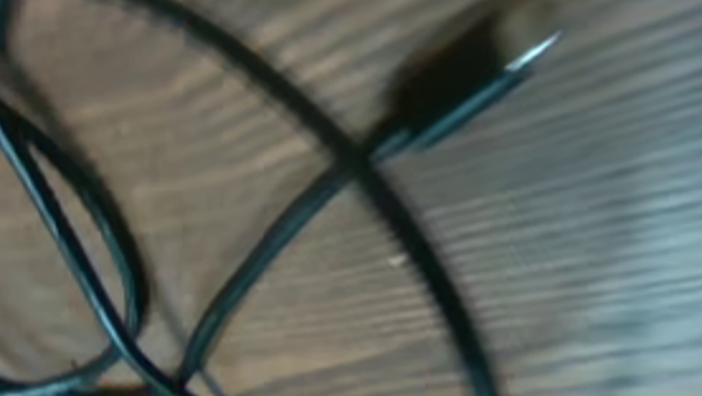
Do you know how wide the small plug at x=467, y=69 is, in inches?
0.5 inches
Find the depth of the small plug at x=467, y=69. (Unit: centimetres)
13.7 centimetres
